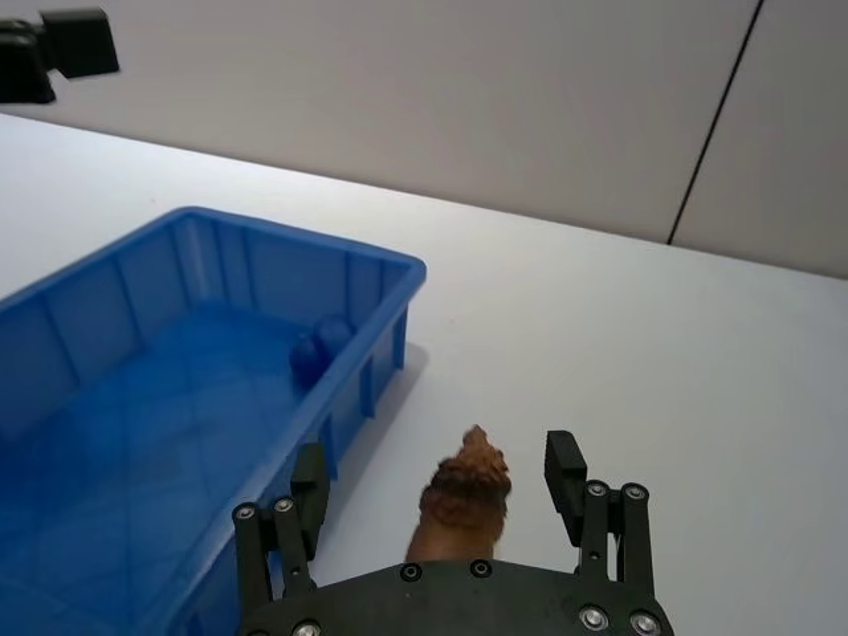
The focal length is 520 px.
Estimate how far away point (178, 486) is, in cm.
25.7
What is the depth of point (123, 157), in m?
0.61
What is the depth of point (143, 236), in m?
0.32
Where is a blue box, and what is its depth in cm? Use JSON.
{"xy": [305, 237], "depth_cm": 33.0}
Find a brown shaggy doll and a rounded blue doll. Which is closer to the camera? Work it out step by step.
Brown shaggy doll: at (464, 497), depth ≈ 19.7 cm
Rounded blue doll: at (321, 347), depth ≈ 30.1 cm
Depths: 19.7 < 30.1
Closer to the camera: brown shaggy doll
